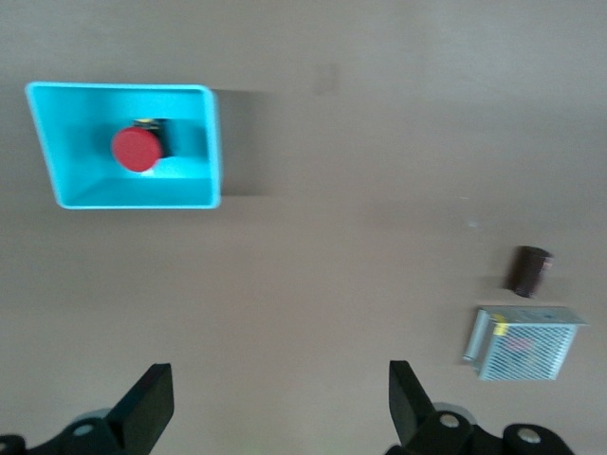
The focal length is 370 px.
Distance, the red button at (137,151) to point (157,51)?
a: 5.7 cm
b: 3.0 cm
c: 1.6 cm
d: 10.8 cm
d
I'd like the distance from the camera to the red button at (137,151).
a: 32.0 cm
b: 20.6 cm
a
Is point (224,352) farther from the camera than point (577,39)?
a: No
b: Yes
b
Nearer to camera: point (120,269), or point (132,52)?
a: point (120,269)
b: point (132,52)
b
How much larger is the depth of point (284,421) than that of point (157,51)?
a: 23.1 cm
b: 49.5 cm
a
What distance is point (231,118) from the camera at?
a: 18.1 cm
b: 38.1 cm
b
